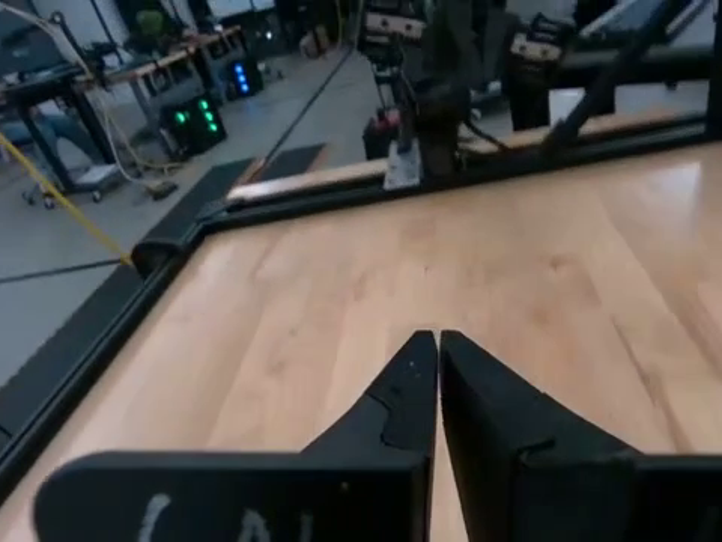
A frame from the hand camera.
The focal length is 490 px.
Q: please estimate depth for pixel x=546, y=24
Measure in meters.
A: 0.403 meters
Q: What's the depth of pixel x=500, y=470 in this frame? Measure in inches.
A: 2.5 inches
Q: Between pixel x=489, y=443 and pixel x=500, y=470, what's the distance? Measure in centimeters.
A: 0.5 centimeters
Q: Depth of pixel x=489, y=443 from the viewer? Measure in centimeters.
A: 6.8 centimeters
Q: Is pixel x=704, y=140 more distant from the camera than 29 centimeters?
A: Yes
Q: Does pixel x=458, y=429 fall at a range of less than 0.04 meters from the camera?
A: No
